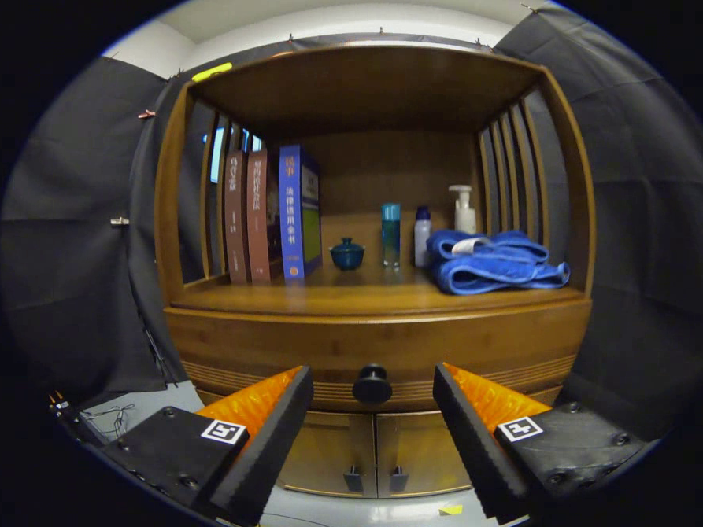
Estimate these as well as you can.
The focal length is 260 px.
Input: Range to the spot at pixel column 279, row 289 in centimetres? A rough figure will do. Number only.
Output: 36
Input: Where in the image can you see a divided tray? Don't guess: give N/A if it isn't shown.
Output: N/A
